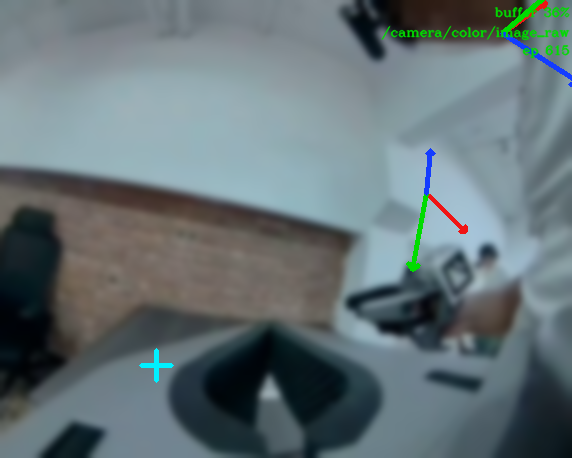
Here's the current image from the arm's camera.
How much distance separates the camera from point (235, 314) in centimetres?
roughly 96.7 centimeters
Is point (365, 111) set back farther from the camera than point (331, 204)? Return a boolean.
true
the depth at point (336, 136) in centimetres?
roughly 117.3 centimeters
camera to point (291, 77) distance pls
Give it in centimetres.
roughly 112.5 centimeters
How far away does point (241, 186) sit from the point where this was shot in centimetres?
roughly 91.9 centimeters
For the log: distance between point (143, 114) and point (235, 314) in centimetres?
roughly 136.3 centimeters
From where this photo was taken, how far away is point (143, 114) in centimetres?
roughly 75.9 centimeters
